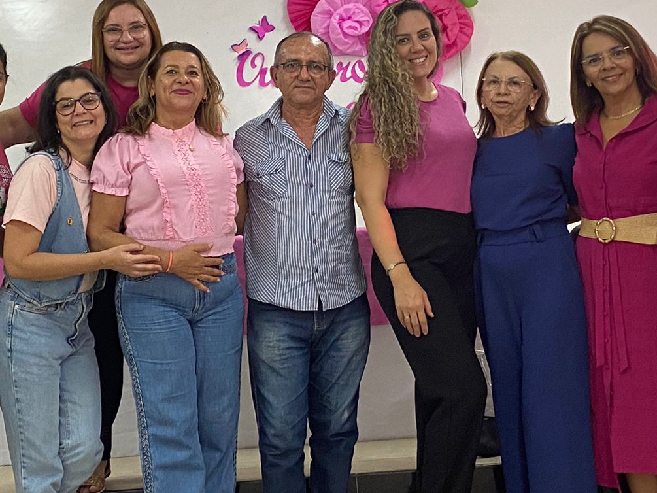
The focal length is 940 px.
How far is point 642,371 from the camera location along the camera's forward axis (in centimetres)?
250

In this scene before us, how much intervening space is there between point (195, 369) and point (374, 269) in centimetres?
57

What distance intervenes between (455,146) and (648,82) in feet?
1.80

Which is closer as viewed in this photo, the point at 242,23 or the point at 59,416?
the point at 59,416

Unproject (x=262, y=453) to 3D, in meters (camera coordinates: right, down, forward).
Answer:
(-0.18, 0.56, 2.58)

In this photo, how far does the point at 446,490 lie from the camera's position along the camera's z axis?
2.53 meters

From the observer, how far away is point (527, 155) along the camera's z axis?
255cm

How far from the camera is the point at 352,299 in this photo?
2541 mm

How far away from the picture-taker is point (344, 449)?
8.53 ft

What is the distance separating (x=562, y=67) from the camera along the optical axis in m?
4.91

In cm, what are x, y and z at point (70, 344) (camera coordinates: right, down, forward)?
(-66, 25, 241)

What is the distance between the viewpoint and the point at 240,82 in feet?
16.2

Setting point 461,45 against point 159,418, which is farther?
point 461,45

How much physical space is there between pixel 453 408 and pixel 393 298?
33 centimetres

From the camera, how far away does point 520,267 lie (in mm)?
2519

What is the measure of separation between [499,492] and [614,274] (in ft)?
2.51

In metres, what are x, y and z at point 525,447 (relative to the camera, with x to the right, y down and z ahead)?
(0.53, 0.54, 2.56)

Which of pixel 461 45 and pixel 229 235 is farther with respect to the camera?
pixel 461 45

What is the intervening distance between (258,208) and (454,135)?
1.87 ft

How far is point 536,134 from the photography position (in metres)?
2.59

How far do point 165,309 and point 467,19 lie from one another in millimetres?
3031
